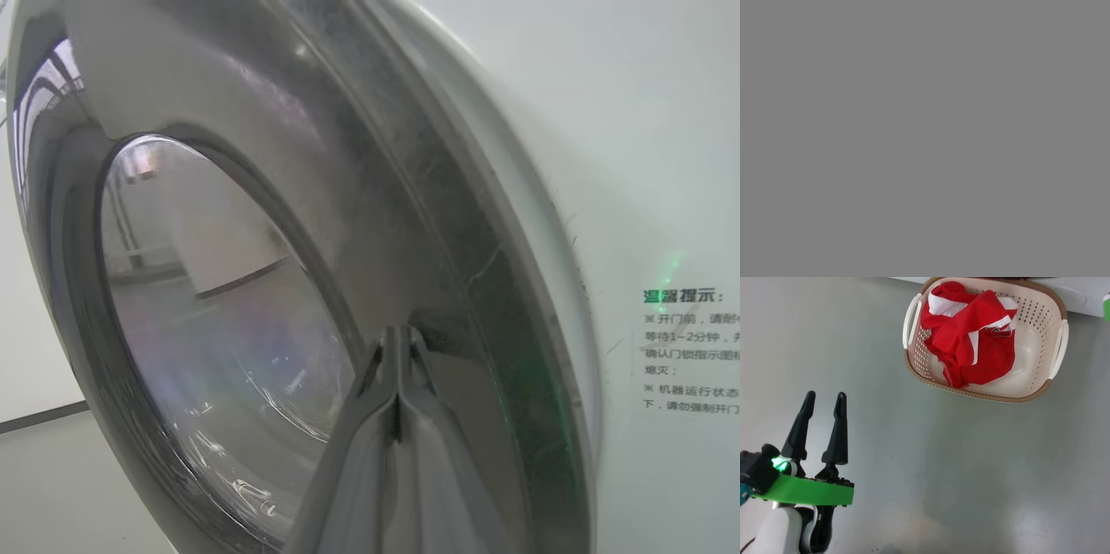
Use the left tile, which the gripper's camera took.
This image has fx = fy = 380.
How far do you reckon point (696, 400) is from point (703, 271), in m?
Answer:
0.047
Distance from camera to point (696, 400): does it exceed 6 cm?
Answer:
yes
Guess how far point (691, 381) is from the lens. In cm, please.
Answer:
12.2
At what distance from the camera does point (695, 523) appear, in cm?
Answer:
13.3
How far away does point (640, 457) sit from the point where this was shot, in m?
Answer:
0.146
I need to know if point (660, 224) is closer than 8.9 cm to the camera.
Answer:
no
